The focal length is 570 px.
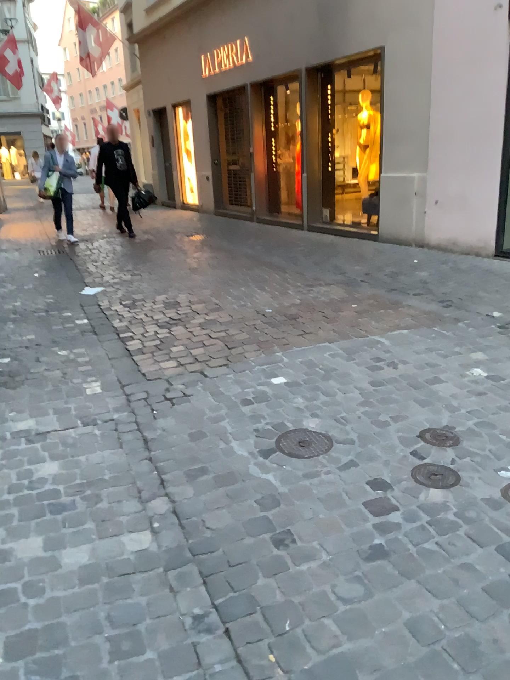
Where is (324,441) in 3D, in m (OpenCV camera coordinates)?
(0.31, 0.48, 2.50)

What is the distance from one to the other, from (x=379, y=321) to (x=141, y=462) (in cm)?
228

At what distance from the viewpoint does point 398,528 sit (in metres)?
1.90

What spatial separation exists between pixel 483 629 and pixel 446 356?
6.77 feet

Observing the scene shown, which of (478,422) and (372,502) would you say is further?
(478,422)

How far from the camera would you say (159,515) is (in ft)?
6.79

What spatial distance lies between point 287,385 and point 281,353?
0.51 m

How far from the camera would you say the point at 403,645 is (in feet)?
4.87

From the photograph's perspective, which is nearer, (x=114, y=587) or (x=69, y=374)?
(x=114, y=587)

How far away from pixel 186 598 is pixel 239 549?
0.24 metres

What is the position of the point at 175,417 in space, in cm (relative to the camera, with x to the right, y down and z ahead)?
(-39, 42, 284)

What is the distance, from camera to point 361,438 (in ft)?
8.20

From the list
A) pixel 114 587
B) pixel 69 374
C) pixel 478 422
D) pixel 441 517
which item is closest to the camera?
pixel 114 587

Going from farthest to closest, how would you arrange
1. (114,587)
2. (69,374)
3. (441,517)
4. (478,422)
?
(69,374)
(478,422)
(441,517)
(114,587)

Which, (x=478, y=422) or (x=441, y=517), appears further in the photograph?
(x=478, y=422)

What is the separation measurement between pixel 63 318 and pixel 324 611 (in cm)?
368

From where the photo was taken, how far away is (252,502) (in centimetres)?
211

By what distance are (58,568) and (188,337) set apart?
91.8 inches

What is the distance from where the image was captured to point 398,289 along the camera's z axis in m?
4.97

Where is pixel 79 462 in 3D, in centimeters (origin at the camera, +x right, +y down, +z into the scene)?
(-75, 56, 243)

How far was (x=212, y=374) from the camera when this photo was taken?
3.33 m

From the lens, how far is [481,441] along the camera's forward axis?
2408 mm

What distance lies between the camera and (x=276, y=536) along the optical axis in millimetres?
1912
